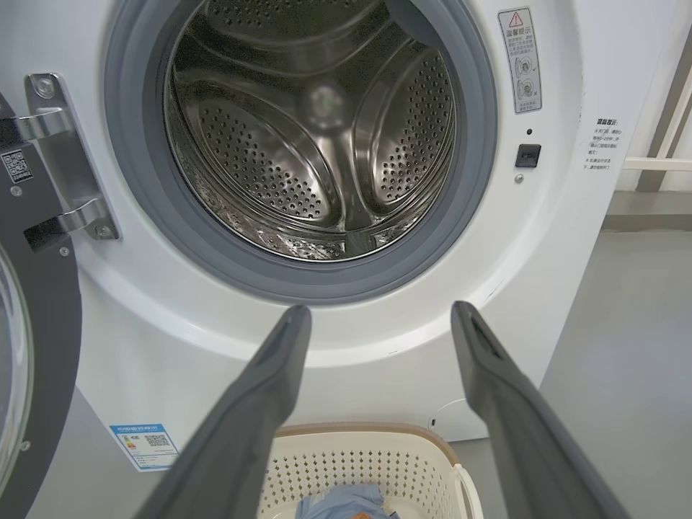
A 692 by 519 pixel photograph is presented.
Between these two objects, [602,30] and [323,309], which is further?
[323,309]

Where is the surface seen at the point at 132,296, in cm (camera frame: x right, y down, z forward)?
(-20.4, 3.6, 36.6)

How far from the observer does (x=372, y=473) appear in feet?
1.55

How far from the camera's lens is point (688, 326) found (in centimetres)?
72.8

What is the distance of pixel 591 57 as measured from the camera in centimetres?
25.5

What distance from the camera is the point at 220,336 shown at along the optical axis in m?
0.41

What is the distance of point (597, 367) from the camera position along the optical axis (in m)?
0.65

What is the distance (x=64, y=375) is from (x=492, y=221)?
39.2 cm

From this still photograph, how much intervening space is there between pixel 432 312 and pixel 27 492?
0.37 meters

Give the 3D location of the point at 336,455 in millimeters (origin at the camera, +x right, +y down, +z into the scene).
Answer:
(-12, 252, 465)

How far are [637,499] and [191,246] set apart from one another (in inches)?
25.92

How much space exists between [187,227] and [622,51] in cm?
40.0

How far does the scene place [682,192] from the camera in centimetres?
126.0

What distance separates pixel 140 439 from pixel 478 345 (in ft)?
1.71

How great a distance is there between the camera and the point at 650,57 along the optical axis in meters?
0.26

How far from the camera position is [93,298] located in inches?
13.93

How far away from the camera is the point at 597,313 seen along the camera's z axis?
0.79 m

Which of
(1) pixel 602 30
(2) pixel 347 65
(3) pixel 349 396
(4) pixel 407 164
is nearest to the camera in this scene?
(1) pixel 602 30

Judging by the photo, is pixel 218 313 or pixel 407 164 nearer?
pixel 218 313

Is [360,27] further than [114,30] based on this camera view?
Yes

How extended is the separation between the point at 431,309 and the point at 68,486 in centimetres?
57.0

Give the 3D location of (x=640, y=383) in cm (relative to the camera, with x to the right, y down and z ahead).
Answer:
(56.2, 24.0, 61.3)

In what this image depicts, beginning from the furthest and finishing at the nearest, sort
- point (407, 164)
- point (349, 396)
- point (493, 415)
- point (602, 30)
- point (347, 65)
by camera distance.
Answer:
1. point (407, 164)
2. point (347, 65)
3. point (349, 396)
4. point (602, 30)
5. point (493, 415)
